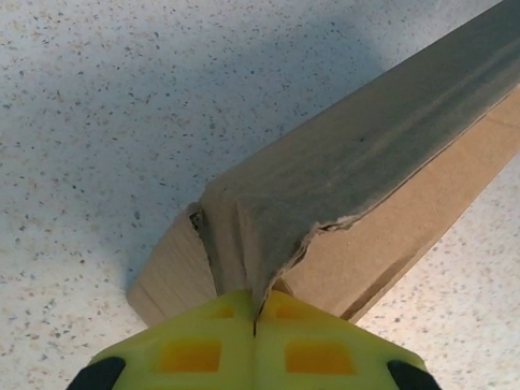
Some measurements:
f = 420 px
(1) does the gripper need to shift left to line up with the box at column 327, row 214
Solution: No.
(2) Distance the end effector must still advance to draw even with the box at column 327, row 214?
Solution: 0.009m from the fingertips.
